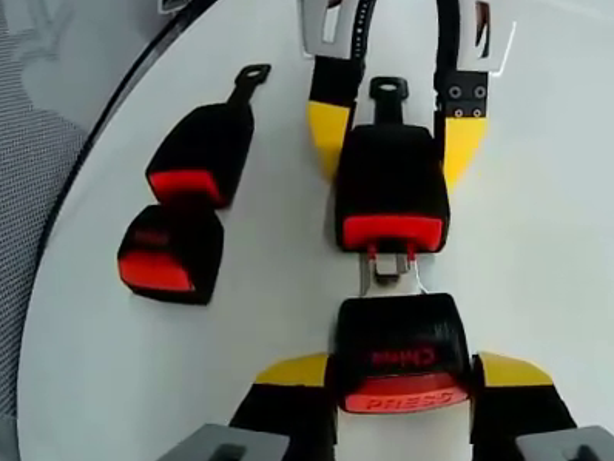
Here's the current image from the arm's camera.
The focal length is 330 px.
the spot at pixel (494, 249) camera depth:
5.8 in
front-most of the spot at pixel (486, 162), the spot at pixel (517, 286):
the spot at pixel (517, 286)
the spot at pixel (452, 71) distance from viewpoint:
4.9 in
